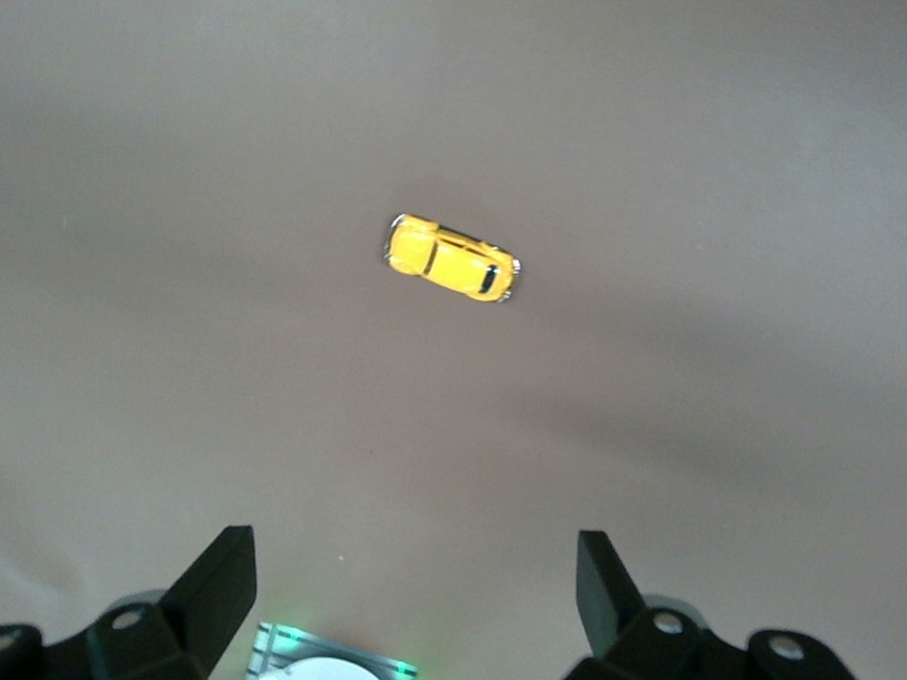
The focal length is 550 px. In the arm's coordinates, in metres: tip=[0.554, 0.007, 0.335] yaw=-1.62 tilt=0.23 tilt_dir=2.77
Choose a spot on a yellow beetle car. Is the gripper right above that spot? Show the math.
Yellow beetle car: pixel (423, 248)
Where the gripper would land: (467, 293)
Error right in the picture ≈ -0.036 m
Error up in the picture ≈ 0.035 m
Picture right, in the arm's axes = (cos(yaw), sin(yaw)) = (cos(-1.62), sin(-1.62)) = (-0.049, -0.999)
Picture up, in the arm's axes = (-sin(yaw), cos(yaw)) = (0.999, -0.049)
Move = error right * picture right + error up * picture up = -0.036 * (-0.049, -0.999) + 0.035 * (0.999, -0.049) = (0.037, 0.034) m
Goal = tip + move = (0.554, 0.007) + (0.037, 0.034) = (0.591, 0.041) m
Length of the move = sqrt(0.037^2 + 0.034^2) = 0.050 m
Lined up (within 0.02 m)? 0.050 >= 0.02, so no
